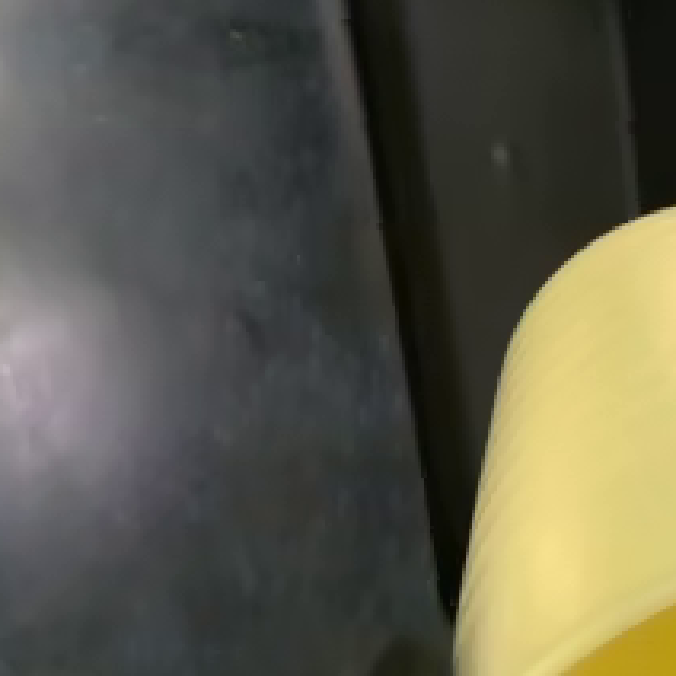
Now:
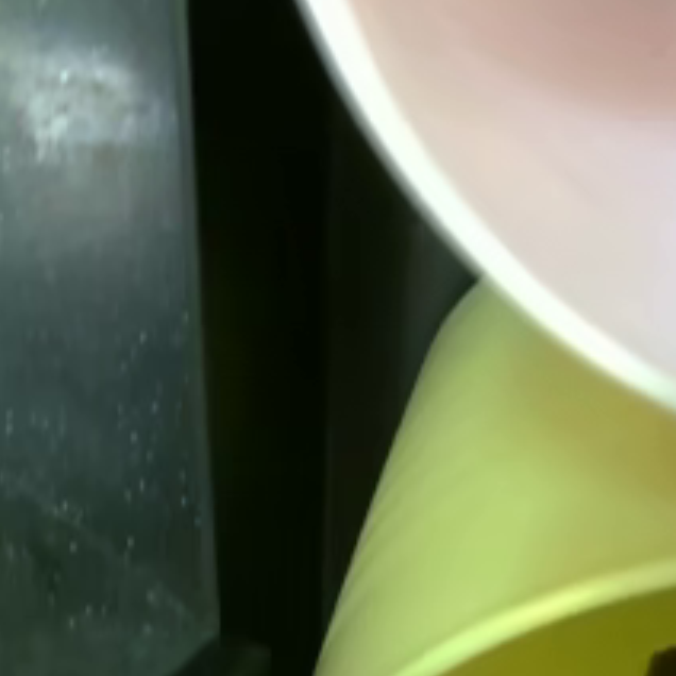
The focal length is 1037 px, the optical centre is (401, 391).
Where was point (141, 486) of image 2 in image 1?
[300, 261]
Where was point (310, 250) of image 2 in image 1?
[369, 92]
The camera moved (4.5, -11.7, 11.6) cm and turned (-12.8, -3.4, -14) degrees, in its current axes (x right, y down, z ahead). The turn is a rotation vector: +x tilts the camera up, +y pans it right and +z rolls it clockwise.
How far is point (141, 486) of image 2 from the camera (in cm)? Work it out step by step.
Match in image 1: (300, 261)
Lens distortion: small
Without the rotation = (300, 261) rotated by (12.8, 3.4, 14) degrees = (423, 3)
Parallax in y = 3 - 486 = -483 px
Pixels from centre = 3 - 391 = -388 px
Depth = (focal length * move down - pixels from centre * move ahead) / parallax = (1037 * (-11.7) - (-388) * 11.6) / (-483) = (-12132.9 - (-4500.8)) / (-483) = -7632.1 / (-483) = 15.8 cm
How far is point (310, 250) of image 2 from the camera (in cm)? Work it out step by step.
Match in image 1: (369, 92)
Lens distortion: small
Without the rotation = (369, 92) rotated by (12.8, 3.4, 14) degrees = (541, -170)
Parallax in y = -170 - 250 = -420 px
Pixels from centre = -170 - 391 = -561 px
Depth = (focal length * move down - pixels from centre * move ahead) / parallax = (1037 * (-11.7) - (-561) * 11.6) / (-420) = (-12132.9 - (-6507.6)) / (-420) = -5625.3 / (-420) = 13.4 cm
